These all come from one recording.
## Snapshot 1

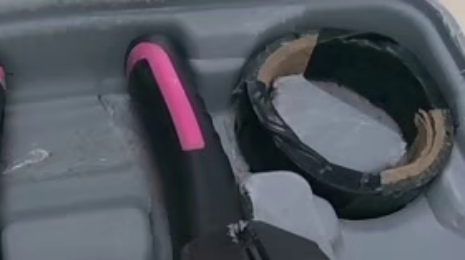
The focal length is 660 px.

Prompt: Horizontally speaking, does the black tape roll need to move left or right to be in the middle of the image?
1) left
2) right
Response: 1)

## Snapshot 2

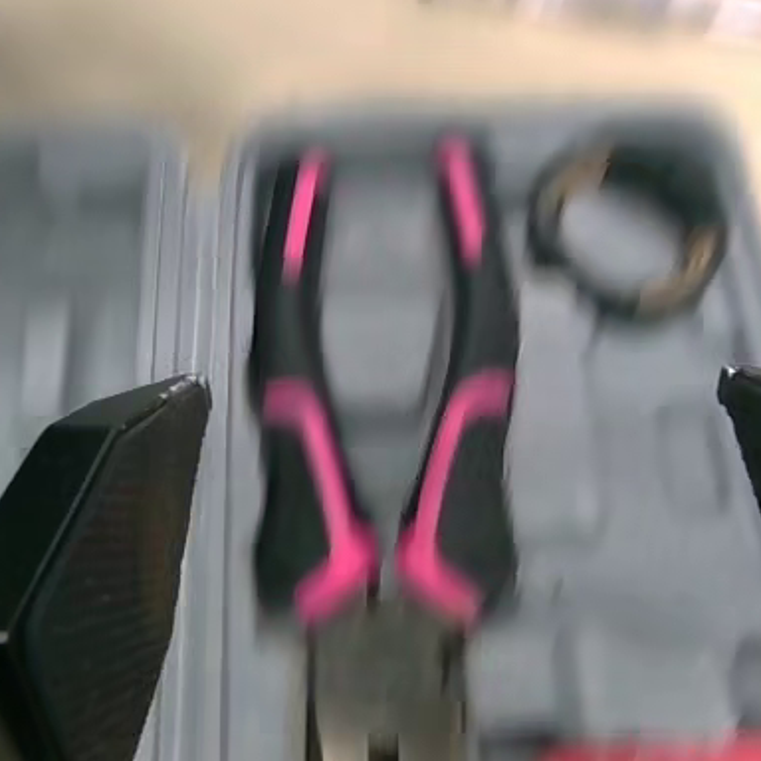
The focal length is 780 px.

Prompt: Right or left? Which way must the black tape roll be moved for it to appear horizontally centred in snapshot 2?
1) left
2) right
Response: 1)

